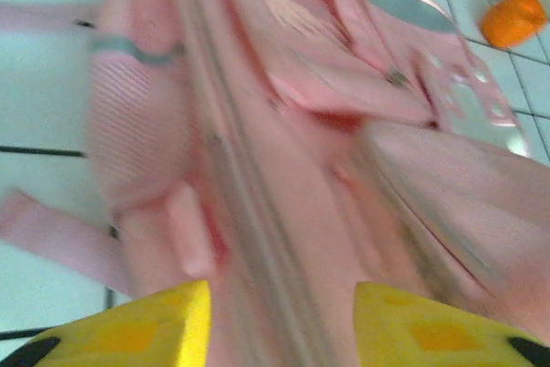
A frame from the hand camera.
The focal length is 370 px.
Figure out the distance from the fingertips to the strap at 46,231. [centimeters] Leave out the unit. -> 16.9
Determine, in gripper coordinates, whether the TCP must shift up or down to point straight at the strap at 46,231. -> down
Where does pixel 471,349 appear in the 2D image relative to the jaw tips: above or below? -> below
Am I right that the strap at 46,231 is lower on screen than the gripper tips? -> no
